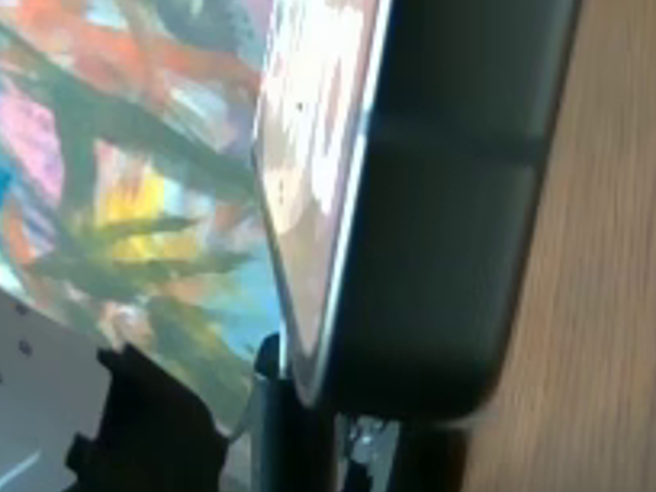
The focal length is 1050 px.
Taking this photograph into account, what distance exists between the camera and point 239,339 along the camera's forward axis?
1.345m

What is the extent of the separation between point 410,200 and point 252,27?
917mm

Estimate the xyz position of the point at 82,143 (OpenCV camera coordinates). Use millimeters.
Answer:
(-270, -113, 1124)

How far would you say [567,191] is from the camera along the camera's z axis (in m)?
0.500

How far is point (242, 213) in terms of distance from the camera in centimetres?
115.2

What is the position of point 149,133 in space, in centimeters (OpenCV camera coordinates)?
(-18.8, -11.8, 108.3)

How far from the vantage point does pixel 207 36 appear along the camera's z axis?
957mm

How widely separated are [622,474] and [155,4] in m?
0.693

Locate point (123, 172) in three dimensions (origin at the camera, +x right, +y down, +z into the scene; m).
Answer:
(-0.227, -0.082, 1.142)

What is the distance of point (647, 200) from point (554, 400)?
0.093 metres

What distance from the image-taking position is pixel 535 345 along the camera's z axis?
17.96 inches

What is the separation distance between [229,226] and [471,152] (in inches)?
44.70

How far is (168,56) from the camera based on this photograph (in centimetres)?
98.7

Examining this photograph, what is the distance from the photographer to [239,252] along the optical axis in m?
1.205

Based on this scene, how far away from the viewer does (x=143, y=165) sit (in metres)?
1.129

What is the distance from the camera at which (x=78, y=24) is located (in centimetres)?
98.4

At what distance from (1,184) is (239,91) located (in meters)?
0.380

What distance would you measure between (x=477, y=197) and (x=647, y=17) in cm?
51.3
